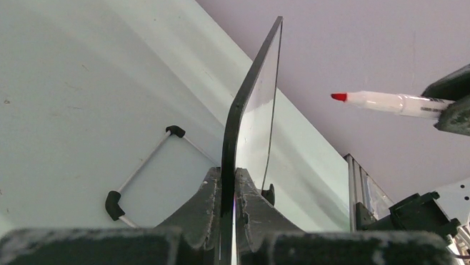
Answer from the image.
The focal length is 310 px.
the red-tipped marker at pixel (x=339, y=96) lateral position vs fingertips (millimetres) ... right by 48
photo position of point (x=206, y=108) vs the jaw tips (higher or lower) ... higher
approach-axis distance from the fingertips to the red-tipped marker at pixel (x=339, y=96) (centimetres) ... 1.8
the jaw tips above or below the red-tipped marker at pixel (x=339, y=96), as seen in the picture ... below
